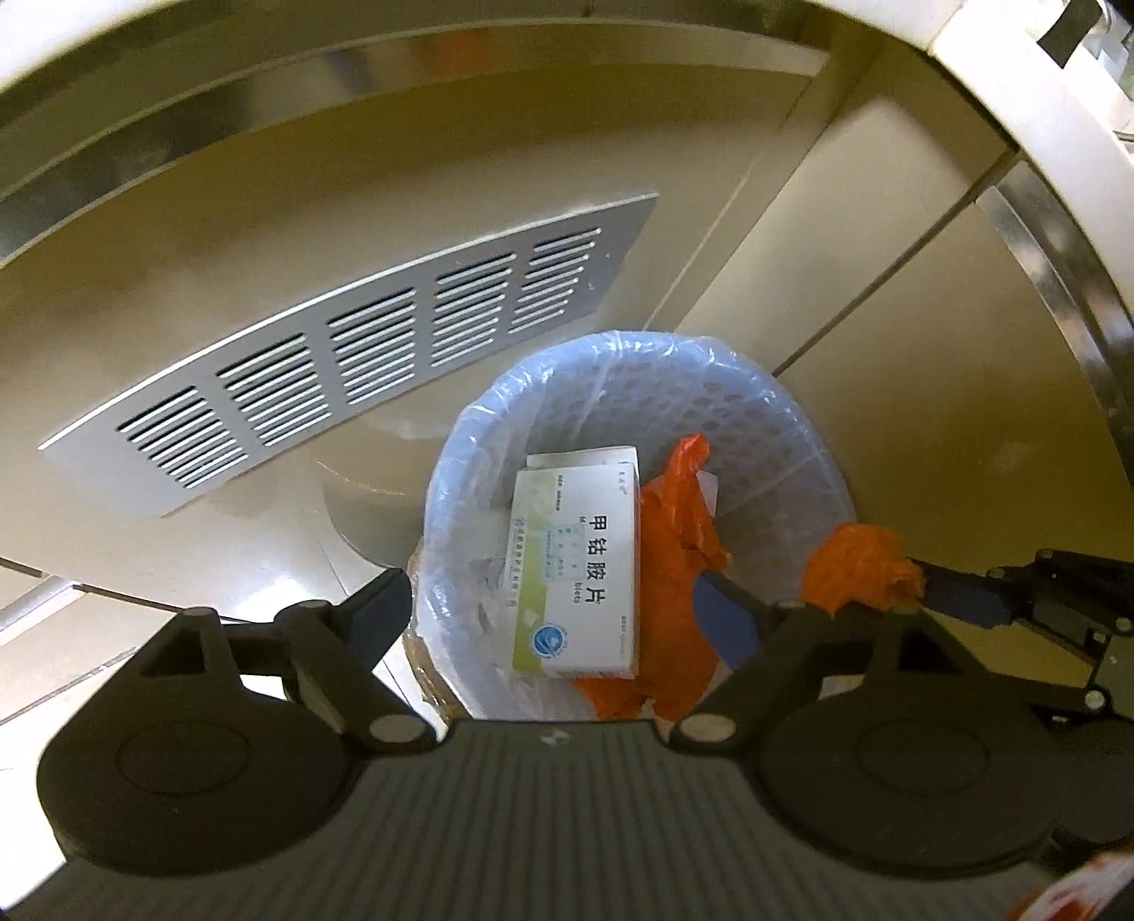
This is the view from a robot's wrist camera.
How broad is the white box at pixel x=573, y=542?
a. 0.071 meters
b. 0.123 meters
a.

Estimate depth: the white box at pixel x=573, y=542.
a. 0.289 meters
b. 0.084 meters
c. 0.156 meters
a.

